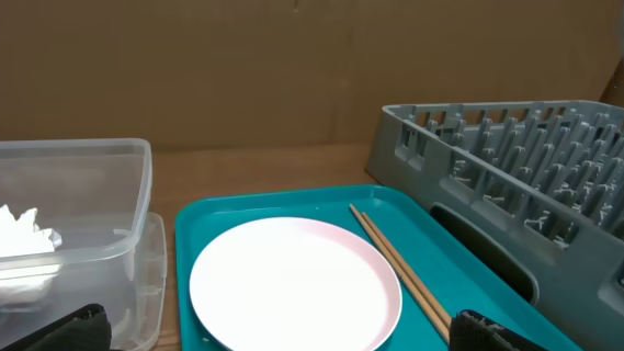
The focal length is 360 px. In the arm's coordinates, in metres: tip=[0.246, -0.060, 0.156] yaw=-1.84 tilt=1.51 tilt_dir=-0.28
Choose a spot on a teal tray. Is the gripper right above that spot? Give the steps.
Teal tray: at (292, 208)
Where the gripper would land: below the picture
Error right in the picture ≈ 0.027 m
Error up in the picture ≈ 0.326 m
Picture right, in the arm's axes = (cos(yaw), sin(yaw)) = (cos(-1.84), sin(-1.84)) = (-0.266, -0.964)
Picture up, in the arm's axes = (-sin(yaw), cos(yaw)) = (0.964, -0.266)
Move = error right · picture right + error up · picture up = 0.027 · (-0.266, -0.964) + 0.326 · (0.964, -0.266) = (0.307, -0.113) m
New position = tip + move = (0.246, -0.060) + (0.307, -0.113) = (0.553, -0.173) m
Length of the move = √(0.307² + (-0.113)²) = 0.327 m
Lined up (within 0.02 m)? 0.327 ≥ 0.02, so no
